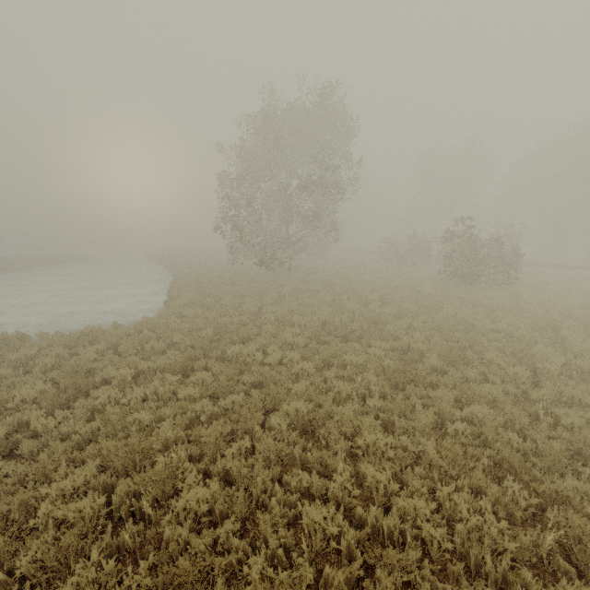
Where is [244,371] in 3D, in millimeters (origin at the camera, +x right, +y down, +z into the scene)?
(-1551, 2377, 9109)

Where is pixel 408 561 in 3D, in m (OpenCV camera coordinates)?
(1.41, 3.31, 3.66)

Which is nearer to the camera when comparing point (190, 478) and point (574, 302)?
point (190, 478)

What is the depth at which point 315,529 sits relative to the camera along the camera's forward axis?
4367 mm

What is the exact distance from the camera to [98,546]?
12.7 feet

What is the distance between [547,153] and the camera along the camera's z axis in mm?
33594

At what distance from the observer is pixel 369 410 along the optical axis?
6.90 meters

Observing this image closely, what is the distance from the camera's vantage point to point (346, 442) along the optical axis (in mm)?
5625

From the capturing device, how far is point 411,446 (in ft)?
18.9

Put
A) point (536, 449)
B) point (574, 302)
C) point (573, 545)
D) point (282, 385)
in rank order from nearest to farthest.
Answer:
1. point (573, 545)
2. point (536, 449)
3. point (282, 385)
4. point (574, 302)

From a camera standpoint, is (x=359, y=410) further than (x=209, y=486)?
Yes

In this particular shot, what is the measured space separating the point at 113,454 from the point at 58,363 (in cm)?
605

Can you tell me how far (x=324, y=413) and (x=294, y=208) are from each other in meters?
17.7

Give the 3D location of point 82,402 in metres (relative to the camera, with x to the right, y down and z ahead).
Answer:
(-5.14, 2.60, 7.13)

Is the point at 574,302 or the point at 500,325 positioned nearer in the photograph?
the point at 500,325

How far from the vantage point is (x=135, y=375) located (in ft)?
28.8

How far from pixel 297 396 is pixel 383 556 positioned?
4.06 meters

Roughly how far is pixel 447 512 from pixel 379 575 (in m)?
1.60

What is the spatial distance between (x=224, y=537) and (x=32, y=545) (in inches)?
96.9

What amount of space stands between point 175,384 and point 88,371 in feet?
11.9

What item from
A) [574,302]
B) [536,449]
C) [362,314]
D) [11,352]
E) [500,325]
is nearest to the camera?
[536,449]
